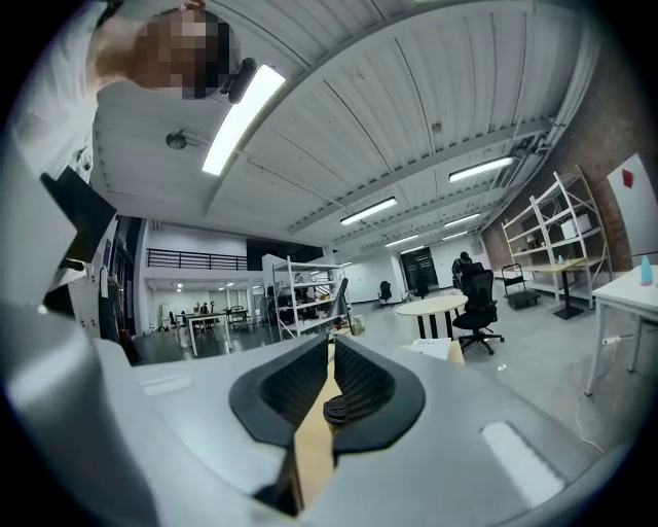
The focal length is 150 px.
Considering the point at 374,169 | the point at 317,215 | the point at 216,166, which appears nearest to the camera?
the point at 216,166

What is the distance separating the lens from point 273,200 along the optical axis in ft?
7.839

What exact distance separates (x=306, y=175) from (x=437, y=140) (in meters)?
1.850

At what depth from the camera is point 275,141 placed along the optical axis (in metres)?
1.358

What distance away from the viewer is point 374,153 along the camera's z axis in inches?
69.44

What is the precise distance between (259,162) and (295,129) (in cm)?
60.5

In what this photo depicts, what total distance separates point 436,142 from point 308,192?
201.9cm

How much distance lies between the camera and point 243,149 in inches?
47.64

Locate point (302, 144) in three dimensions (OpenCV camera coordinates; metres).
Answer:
(-0.329, -1.312, 1.483)

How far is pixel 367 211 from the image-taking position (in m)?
2.574

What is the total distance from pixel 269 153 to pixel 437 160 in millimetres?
2228

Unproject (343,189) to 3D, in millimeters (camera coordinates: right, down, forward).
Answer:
(195, -1213, 2472)

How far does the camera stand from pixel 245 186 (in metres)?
1.905

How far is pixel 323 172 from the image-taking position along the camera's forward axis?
1.995 metres

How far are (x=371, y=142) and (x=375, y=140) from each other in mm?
55

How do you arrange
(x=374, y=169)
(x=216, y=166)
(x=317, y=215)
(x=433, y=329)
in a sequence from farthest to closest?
(x=317, y=215) → (x=374, y=169) → (x=433, y=329) → (x=216, y=166)

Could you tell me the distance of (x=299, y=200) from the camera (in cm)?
254.2

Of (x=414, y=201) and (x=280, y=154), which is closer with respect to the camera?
(x=280, y=154)

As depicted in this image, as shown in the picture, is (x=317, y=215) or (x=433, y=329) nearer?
(x=433, y=329)

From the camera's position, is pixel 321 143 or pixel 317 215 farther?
pixel 317 215

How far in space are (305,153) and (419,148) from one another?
4.999 feet

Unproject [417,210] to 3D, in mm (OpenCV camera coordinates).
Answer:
(2106, -1271, 3451)

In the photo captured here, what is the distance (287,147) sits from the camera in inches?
58.17
